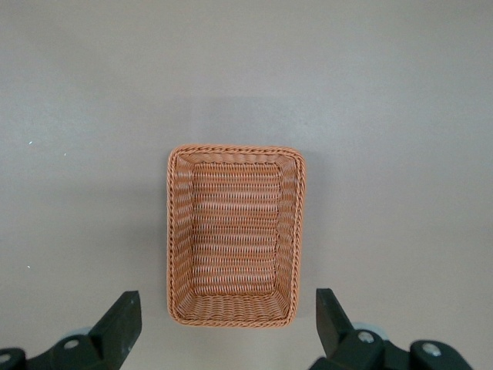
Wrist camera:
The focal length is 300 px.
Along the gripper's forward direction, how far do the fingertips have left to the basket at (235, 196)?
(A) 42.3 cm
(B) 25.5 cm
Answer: A
